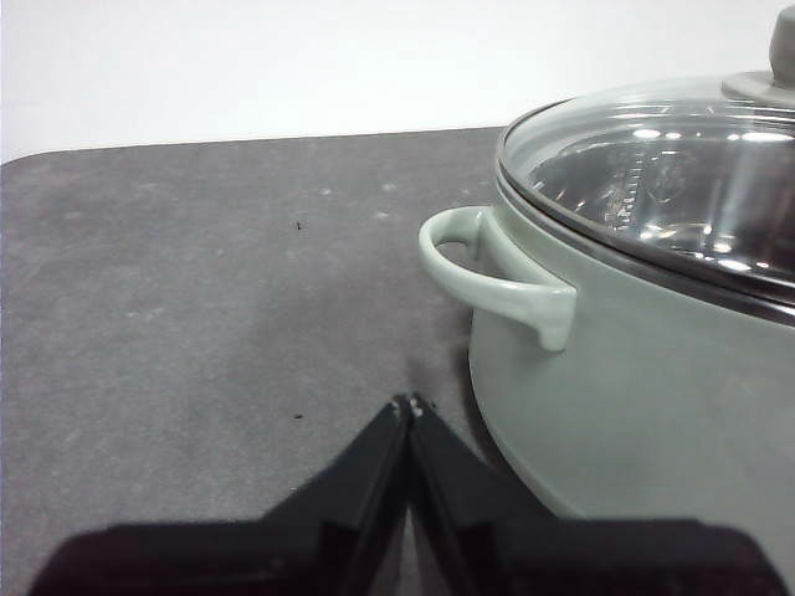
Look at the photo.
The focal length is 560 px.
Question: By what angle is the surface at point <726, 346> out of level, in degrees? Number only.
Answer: 89

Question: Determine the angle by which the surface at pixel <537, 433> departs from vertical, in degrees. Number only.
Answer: 0

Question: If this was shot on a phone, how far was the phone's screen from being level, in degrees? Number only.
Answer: 58

